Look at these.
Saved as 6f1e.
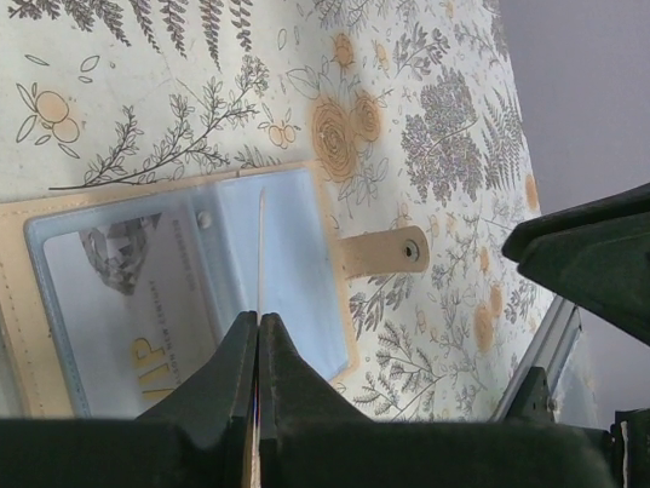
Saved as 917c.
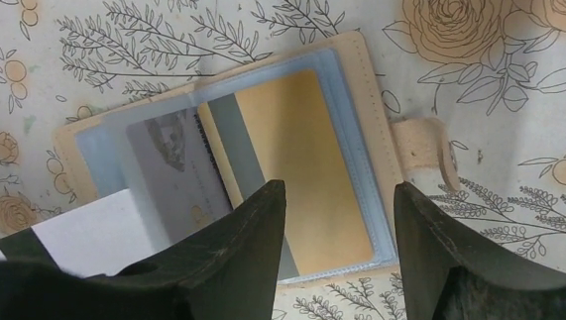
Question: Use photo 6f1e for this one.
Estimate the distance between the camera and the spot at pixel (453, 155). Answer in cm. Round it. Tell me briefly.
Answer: Depth: 40 cm.

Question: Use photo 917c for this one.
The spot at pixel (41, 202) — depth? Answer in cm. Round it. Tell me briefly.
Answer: Maybe 25 cm.

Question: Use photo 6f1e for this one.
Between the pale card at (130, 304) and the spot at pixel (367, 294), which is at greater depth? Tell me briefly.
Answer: The spot at pixel (367, 294).

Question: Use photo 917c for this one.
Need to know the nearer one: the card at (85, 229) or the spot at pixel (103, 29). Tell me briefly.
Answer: The card at (85, 229) is nearer.

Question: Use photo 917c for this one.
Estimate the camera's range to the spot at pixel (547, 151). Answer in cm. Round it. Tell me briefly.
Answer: 15 cm or so.

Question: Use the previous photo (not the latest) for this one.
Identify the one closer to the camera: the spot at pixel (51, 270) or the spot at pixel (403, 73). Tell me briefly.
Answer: The closer one is the spot at pixel (51, 270).

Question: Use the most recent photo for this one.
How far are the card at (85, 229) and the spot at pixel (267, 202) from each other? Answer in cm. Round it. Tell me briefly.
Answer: They're about 7 cm apart.

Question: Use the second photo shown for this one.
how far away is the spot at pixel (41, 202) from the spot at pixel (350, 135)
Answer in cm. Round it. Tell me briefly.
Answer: Around 18 cm.

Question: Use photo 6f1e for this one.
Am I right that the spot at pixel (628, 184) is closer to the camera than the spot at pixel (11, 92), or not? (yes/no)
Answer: No

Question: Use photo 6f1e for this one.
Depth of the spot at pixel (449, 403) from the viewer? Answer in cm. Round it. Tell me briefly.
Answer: It's 35 cm away.

